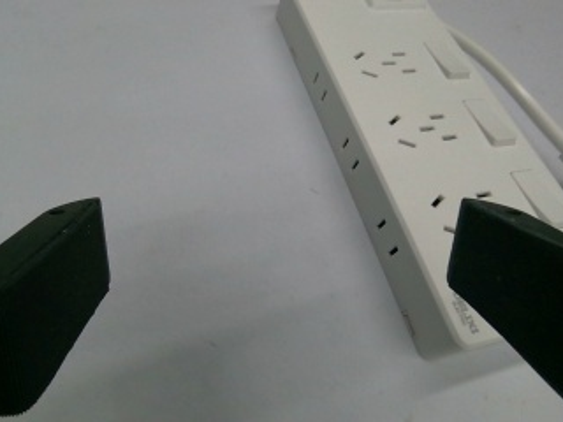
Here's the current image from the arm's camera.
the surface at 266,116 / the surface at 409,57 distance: 0.08 m
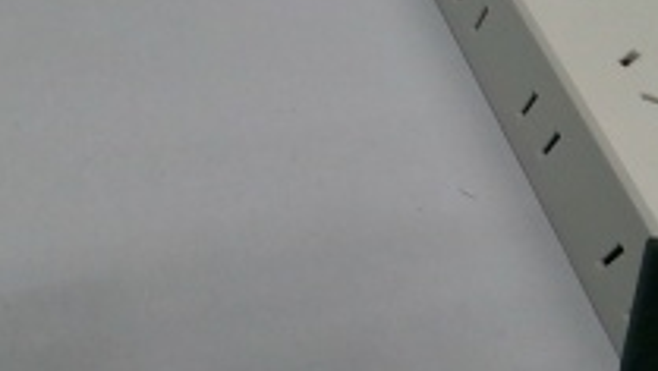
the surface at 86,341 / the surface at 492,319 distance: 0.09 m
